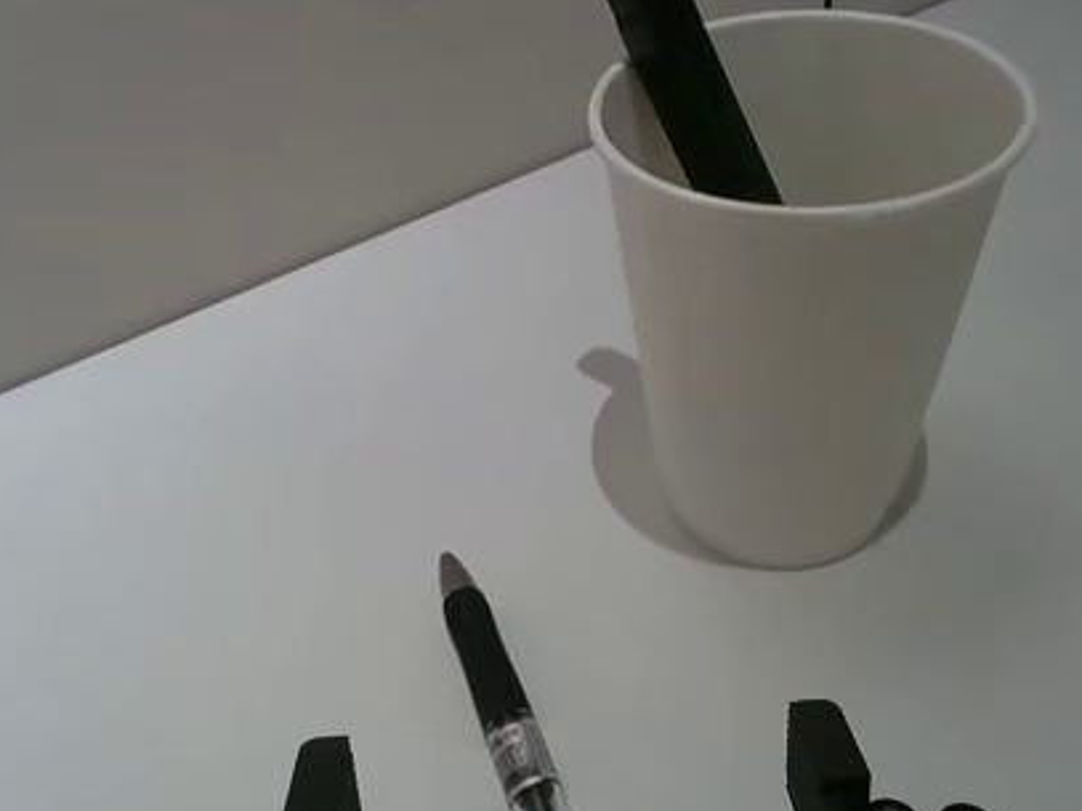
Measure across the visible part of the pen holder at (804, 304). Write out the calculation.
Real span ~ 13.1 cm
Edge pixels: (669, 502), (849, 15)
Apparent span = sqrt((849 - 669)**2 + (502 - 15)**2) = 519 px
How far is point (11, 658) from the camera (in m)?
0.276
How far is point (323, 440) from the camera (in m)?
0.330
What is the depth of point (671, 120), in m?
0.233
